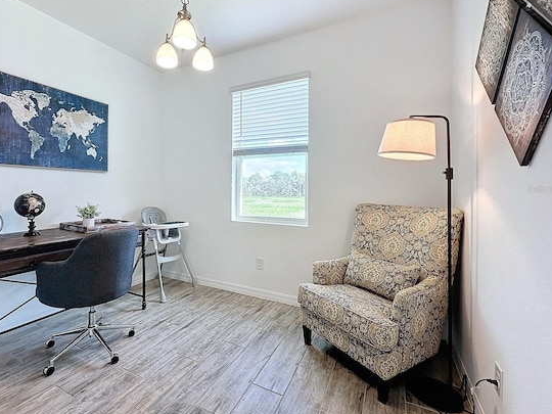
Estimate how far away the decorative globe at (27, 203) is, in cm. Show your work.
Edge pixels: (13, 205), (46, 205)
Physical span: about 25.9 cm
Apparent span = 46 - 13 = 33 px
Focal length: about 280 px
Distance from the camera = focal length * physical span / apparent span = 280 * 25.9 / 33 = 219.8 cm
